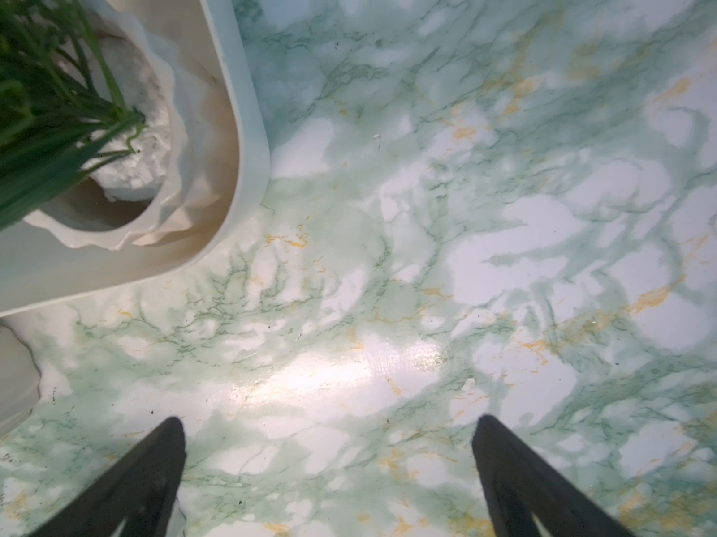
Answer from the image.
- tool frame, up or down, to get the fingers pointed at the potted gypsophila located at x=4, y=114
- up
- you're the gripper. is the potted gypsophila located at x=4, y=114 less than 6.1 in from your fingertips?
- yes
